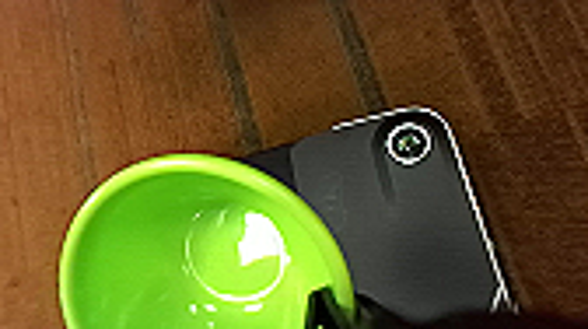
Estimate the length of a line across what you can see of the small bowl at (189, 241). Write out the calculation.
Physical span: about 13.3 cm
Edges: (64, 241), (330, 241)
Span in pixels = 330 - 64 = 266 px
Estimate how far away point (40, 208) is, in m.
1.19
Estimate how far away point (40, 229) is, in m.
1.18
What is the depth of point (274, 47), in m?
0.84
